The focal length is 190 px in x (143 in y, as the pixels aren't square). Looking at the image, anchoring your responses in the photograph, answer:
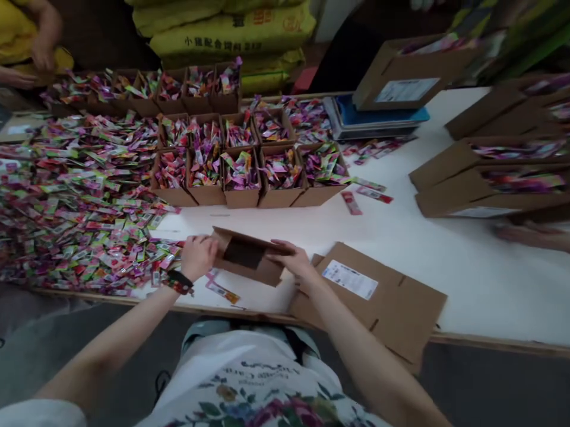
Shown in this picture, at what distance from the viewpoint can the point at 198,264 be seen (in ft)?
1.102

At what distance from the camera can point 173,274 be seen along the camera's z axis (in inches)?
12.67

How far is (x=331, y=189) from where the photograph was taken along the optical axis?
587 millimetres

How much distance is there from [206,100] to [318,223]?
29.35 inches

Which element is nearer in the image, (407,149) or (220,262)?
(220,262)

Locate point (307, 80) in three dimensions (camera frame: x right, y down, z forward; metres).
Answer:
(0.099, -0.912, 1.059)

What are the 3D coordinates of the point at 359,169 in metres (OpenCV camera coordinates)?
(0.257, -0.221, 0.844)

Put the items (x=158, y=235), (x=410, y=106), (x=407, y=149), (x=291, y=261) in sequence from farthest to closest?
(x=407, y=149) → (x=410, y=106) → (x=158, y=235) → (x=291, y=261)

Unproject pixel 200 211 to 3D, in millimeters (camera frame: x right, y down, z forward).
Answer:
(-312, -11, 646)

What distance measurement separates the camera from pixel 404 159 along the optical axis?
908mm

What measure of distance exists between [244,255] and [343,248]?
324 mm

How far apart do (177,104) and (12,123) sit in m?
0.996

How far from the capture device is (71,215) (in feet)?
1.425

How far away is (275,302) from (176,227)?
450 millimetres

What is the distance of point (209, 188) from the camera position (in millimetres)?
517

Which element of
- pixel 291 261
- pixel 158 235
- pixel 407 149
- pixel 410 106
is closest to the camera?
pixel 291 261

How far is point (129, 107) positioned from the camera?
591 mm

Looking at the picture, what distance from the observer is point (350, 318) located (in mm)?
339

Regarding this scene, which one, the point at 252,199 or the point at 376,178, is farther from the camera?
the point at 376,178

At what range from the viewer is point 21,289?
36.1 centimetres

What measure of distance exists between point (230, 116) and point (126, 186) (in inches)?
20.83

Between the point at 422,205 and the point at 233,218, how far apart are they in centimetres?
62.9
